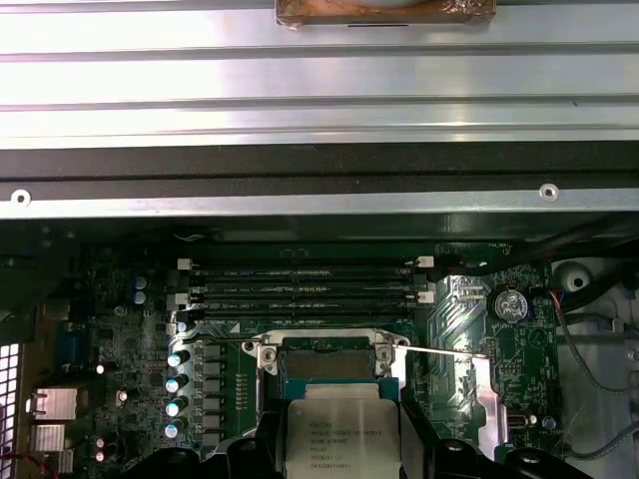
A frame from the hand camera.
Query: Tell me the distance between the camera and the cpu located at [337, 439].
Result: 5.5 inches.
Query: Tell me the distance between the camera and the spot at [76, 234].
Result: 7.9 inches.
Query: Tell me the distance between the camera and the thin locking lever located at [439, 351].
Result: 9.5 inches.
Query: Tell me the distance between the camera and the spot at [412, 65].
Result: 11.3 inches.
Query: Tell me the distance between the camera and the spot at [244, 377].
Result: 9.5 inches.
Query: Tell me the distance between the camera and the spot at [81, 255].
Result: 9.9 inches.
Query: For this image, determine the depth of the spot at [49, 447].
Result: 8.3 inches.
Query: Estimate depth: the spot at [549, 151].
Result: 4.0 inches.
